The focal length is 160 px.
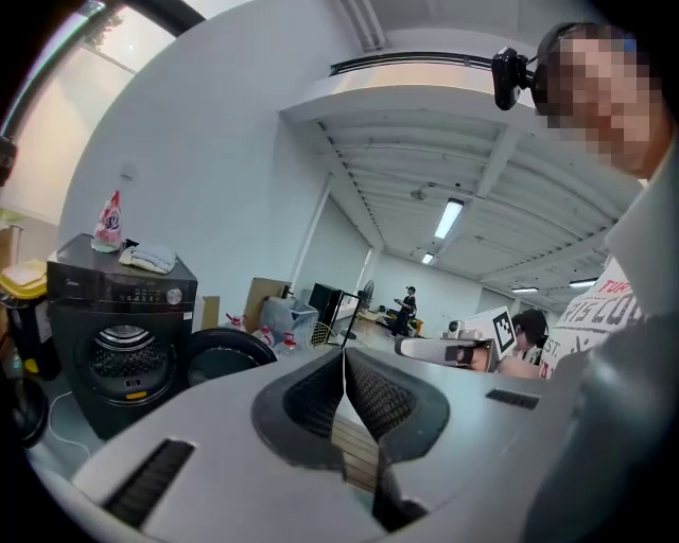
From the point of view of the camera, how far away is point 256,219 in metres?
1.423

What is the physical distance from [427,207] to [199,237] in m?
2.995

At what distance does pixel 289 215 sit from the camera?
1.796m

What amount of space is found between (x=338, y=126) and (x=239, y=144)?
1125mm

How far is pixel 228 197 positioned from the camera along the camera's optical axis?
1113 mm

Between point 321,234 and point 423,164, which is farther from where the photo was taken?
point 321,234

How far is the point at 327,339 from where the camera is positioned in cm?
276.8

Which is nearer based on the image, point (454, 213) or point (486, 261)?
point (454, 213)

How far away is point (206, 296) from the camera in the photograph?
1151mm

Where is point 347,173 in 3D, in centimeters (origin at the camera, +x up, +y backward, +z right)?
(152.3, -231.5, 10.7)

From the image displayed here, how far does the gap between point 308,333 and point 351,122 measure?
244.3 centimetres

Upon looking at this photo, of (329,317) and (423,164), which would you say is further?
(329,317)

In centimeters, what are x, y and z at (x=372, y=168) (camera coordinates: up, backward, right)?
(143.7, -202.7, 45.6)

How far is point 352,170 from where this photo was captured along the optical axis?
2.243 m

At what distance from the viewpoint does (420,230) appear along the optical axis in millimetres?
3325

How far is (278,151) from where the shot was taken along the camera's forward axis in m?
1.343

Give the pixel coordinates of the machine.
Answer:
(122, 340)

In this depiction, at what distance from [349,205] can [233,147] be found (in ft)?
7.387
